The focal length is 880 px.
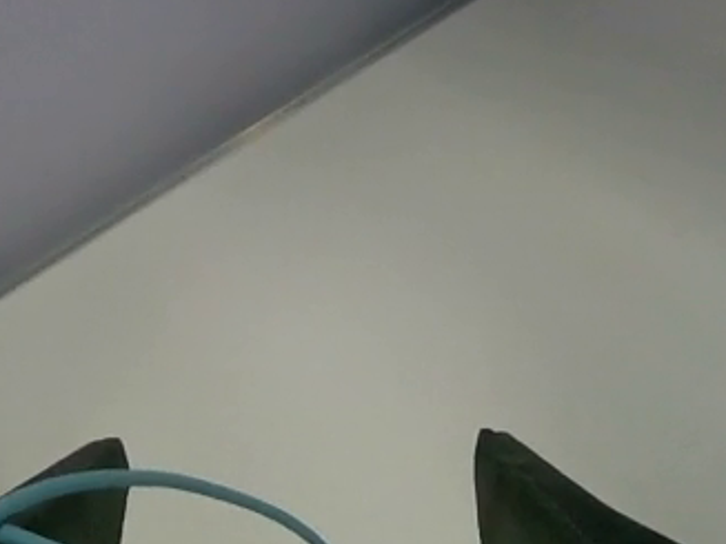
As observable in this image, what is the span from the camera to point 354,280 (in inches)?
22.47

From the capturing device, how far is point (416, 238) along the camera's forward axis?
0.580m

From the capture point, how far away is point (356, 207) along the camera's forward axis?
0.617 meters

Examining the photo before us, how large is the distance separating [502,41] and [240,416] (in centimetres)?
36.6

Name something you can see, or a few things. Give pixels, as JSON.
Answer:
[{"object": "cable", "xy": [178, 482]}]

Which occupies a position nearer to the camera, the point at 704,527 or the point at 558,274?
the point at 704,527

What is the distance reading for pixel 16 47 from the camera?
64.8 centimetres

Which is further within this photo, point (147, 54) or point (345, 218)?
point (147, 54)

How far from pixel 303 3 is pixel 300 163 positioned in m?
0.162

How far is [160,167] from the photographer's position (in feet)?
2.487

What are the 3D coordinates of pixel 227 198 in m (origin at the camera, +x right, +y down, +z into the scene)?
(-0.102, -0.055, 0.665)

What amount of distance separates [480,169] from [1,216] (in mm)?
388

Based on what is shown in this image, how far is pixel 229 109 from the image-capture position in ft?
2.504

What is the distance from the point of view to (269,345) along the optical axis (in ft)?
1.815

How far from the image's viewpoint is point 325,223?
0.615 m

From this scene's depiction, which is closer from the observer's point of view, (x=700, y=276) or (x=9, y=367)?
(x=700, y=276)

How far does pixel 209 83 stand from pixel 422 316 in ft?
1.054

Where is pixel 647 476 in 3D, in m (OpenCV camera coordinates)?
(0.139, 0.100, 0.426)
